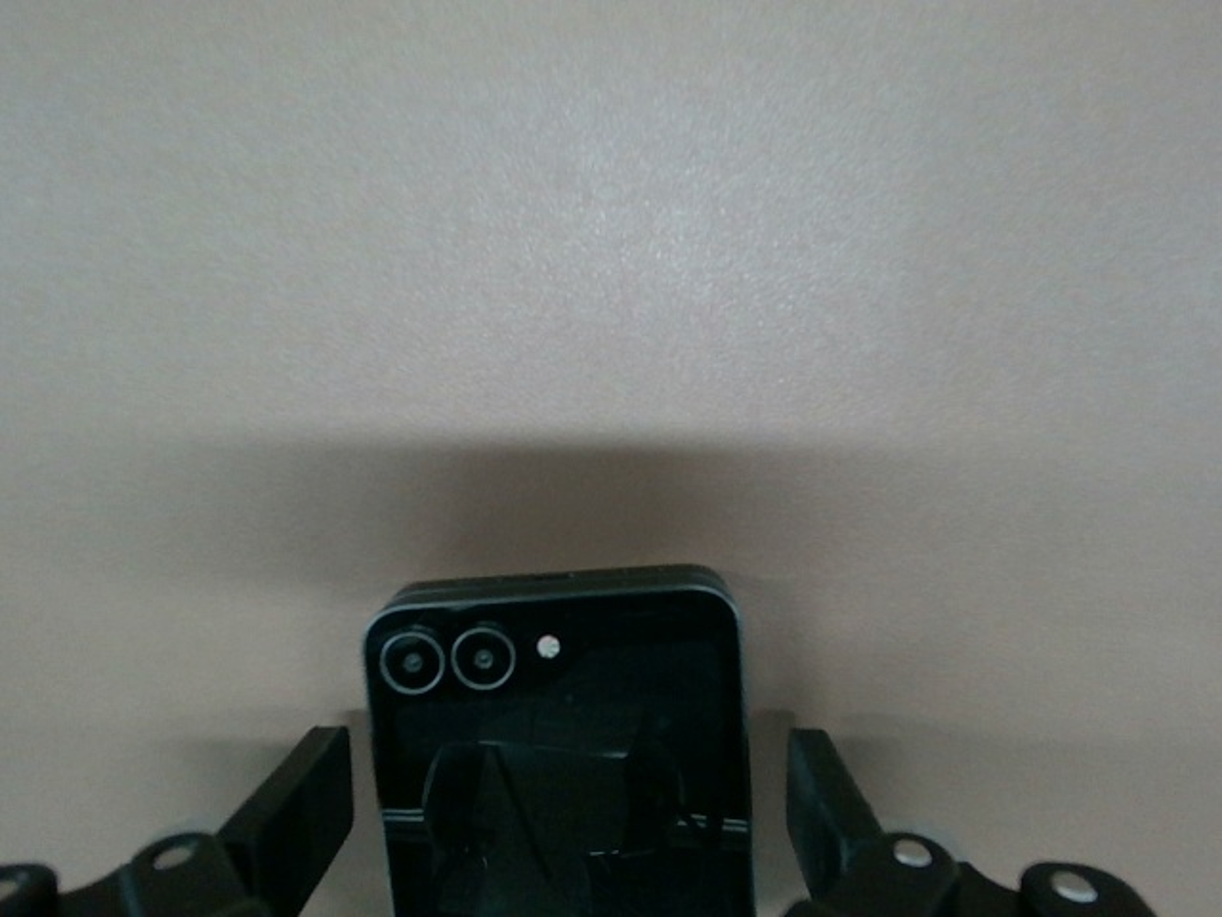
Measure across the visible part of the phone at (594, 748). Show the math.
Actual span ≈ 6.5 cm
Opposite edges: (375, 763), (745, 738)
Span in the image = √((745 - 375)² + (763 - 738)²) = 371 px
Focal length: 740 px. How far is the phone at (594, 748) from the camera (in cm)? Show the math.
Depth = focal length × actual span / span in the image = 740 × 6.5 / 371 = 13.0 cm
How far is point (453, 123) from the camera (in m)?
0.134
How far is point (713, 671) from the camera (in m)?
0.128
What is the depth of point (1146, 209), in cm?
13.8
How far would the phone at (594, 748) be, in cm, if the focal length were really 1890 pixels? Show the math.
Depth = focal length × actual span / span in the image = 1890 × 6.5 / 371 = 33.1 cm
